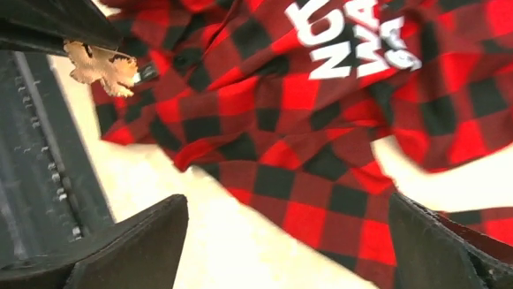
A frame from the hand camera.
Operator: Which direction, left or right, must x grow across the image so that the white lettering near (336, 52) gets a smaller x than the plaid?
Robot: left
Operator: Seen by the camera, which item is not farther right, the white lettering or the plaid?
Robot: the plaid
Operator: Scanning the photo from top to bottom, which of the plaid or the white lettering would you reach last?
Robot: the plaid
